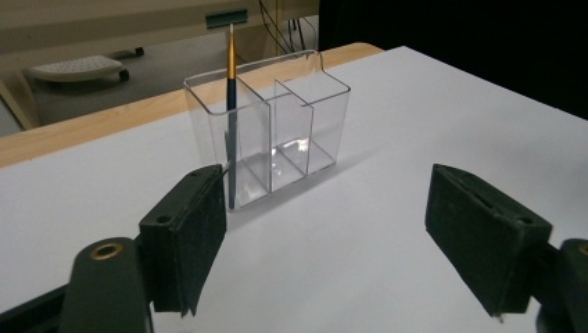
What's the range from the camera to pixel (90, 15)? Roughly is fine.
Answer:
1088 millimetres
what is distance of the organizer at (305, 125) to the camera
Roughly is fine.
Answer:
250 millimetres
Would you say pixel (556, 201) or pixel (45, 114) is farther from the camera?
Answer:
pixel (45, 114)
Camera-to-pixel (327, 280) range? Roughly is fine.
Answer:
219 millimetres
Is pixel (149, 258) out past 40 millimetres from the camera? True or false?
Answer:
true
